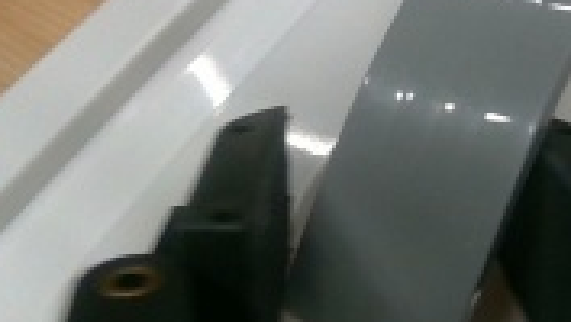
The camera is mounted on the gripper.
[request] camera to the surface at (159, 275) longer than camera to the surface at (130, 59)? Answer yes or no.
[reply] No.
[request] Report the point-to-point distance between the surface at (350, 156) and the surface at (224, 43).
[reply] 6.6cm.
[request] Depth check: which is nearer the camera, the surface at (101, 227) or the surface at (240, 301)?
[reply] The surface at (240, 301).
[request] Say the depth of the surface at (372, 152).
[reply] 10.0cm.
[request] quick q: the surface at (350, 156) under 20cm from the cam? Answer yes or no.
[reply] Yes.
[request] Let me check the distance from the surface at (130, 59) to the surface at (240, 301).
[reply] 8.6cm.
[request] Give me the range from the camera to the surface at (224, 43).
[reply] 15.8cm.
